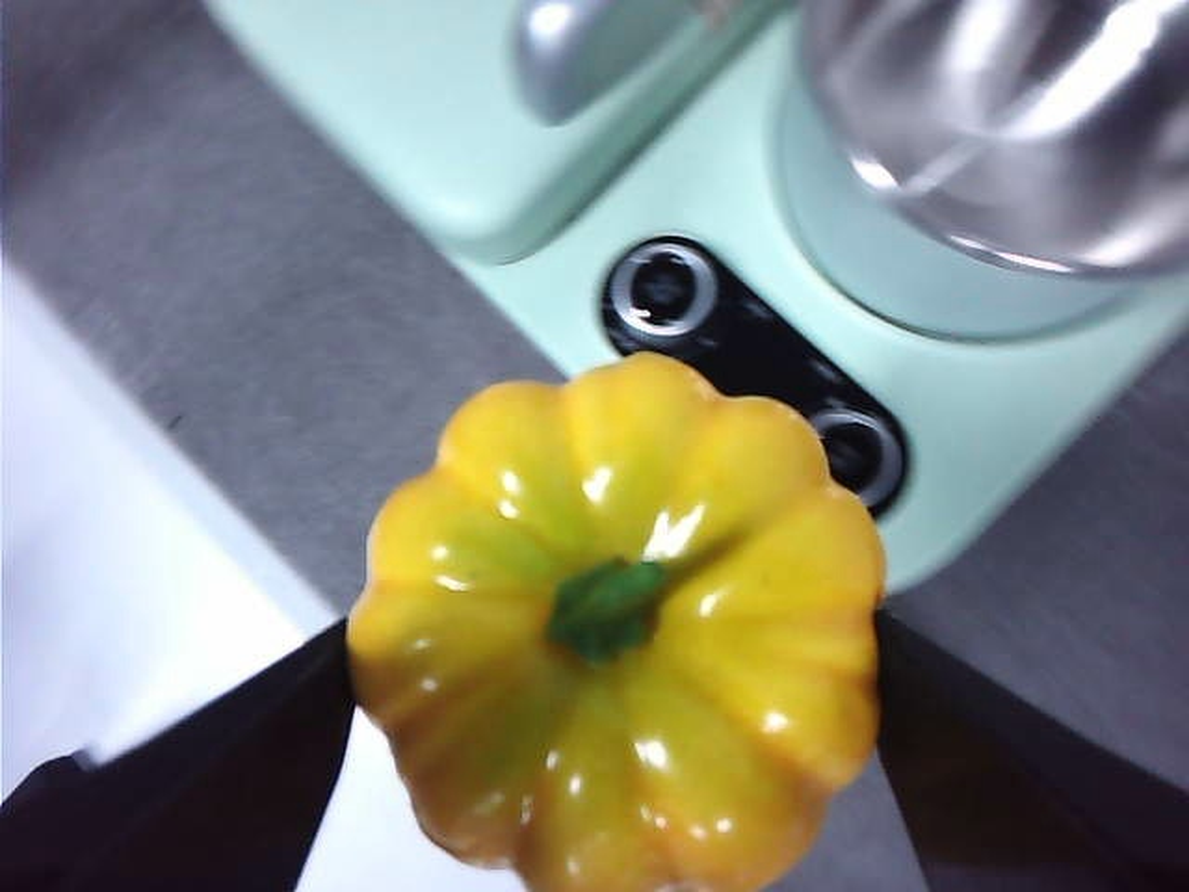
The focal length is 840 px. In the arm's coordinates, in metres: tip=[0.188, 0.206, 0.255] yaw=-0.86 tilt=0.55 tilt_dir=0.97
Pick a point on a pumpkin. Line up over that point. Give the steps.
Pumpkin: pixel (617, 619)
Spot straight below the gripper: (616, 644)
Offset right in the image ≈ 0.003 m
Offset up in the image ≈ 0.004 m
Image right, in the arm's axes = (cos(yaw), sin(yaw)) = (cos(-0.86), sin(-0.86)) = (0.652, -0.758)
Image up, in the arm's axes = (-sin(yaw), cos(yaw)) = (0.758, 0.652)
Move = offset right * image right + offset up * image up = 0.003 * (0.652, -0.758) + 0.004 * (0.758, 0.652) = (0.005, 0.000) m
Goal = tip + move = (0.188, 0.206) + (0.005, 0.000) = (0.193, 0.206) m
Length of the move = sqrt(0.005^2 + 0.000^2) = 0.005 m
Lined up to begin with (within 0.02 m)? 0.005 < 0.02, so yes
